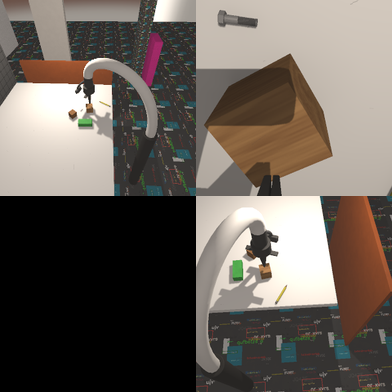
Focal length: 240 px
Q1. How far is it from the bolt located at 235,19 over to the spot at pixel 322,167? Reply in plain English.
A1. About 0.133 m apart.

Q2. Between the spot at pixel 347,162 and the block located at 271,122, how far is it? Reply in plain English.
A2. Estimated: 0.102 m.

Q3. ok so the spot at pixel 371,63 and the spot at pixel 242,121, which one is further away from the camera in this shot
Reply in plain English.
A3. I'd go with the spot at pixel 371,63.

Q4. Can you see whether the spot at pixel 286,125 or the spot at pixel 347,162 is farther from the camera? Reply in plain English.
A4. The spot at pixel 347,162 is the more distant one.

